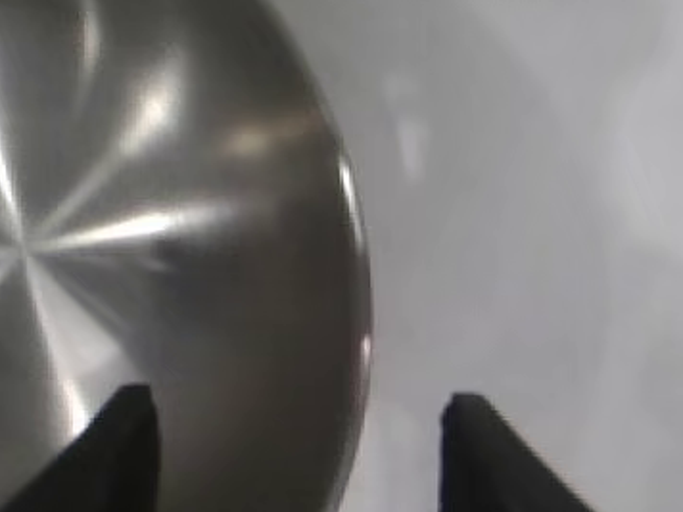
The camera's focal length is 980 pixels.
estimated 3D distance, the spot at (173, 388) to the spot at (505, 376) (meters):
0.100
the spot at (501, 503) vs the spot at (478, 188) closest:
spot at (501, 503)
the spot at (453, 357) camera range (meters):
0.303
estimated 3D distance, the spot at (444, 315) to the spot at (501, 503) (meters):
0.205
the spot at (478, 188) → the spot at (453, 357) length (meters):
0.052
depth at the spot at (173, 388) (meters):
0.298
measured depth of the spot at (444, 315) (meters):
0.301
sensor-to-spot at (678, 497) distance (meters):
0.298
